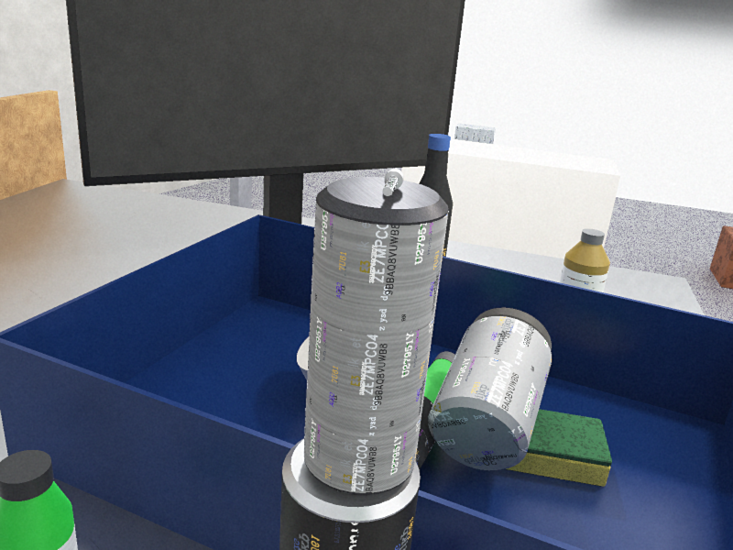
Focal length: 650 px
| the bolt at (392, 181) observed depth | 25.2 cm |
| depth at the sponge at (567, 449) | 59.3 cm |
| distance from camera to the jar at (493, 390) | 53.4 cm |
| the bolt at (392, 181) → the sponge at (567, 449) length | 43.0 cm |
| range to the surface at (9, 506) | 37.7 cm |
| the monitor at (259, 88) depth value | 89.9 cm |
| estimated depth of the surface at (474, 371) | 55.4 cm |
